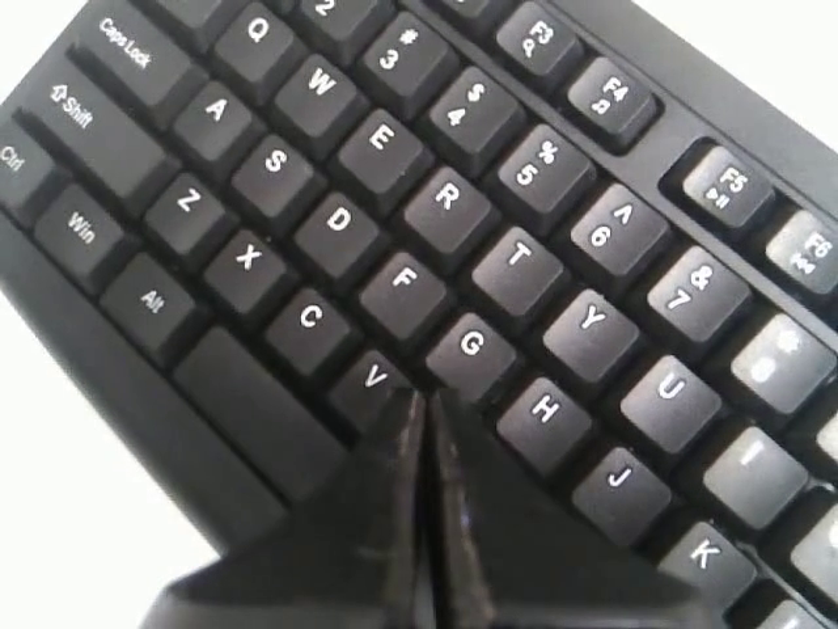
The gap between the jaw tips and the keyboard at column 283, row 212 is about 6.1 cm.
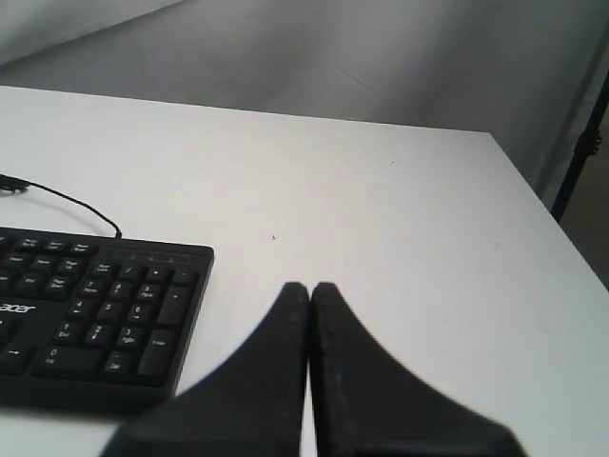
The gap between the jaw tips and the black keyboard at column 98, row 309 is about 24.6 cm.
